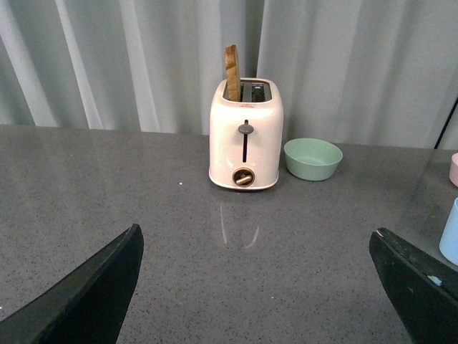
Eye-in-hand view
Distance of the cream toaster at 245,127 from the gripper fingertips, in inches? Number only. 14.2
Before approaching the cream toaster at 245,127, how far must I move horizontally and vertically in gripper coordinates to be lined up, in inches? 0.7 to the right / 3.5 down
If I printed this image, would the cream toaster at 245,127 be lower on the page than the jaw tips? no
